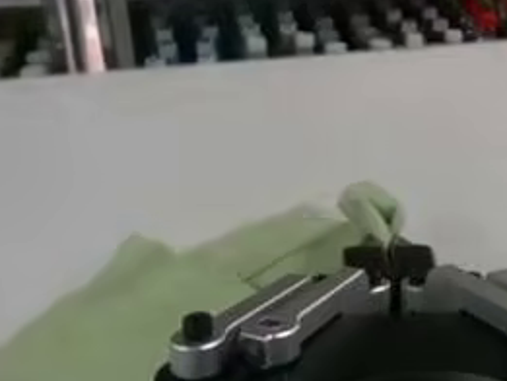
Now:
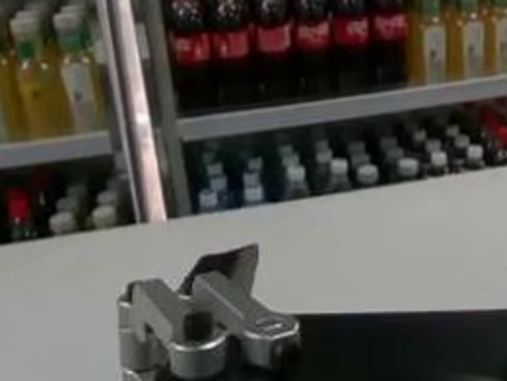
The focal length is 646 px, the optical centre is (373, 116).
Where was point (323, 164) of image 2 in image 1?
[287, 36]
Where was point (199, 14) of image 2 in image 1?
out of view
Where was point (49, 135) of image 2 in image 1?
out of view
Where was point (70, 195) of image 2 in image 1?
out of view
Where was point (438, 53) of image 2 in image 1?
out of view
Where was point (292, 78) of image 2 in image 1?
out of view
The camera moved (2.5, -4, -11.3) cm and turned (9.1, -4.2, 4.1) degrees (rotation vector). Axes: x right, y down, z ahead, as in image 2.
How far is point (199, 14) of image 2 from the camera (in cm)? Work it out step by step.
Match in image 1: out of view, so can't triangulate
Depth ≈ 108.4 cm
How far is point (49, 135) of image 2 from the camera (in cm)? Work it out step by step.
Match in image 1: out of view, so can't triangulate
Depth ≈ 107.4 cm
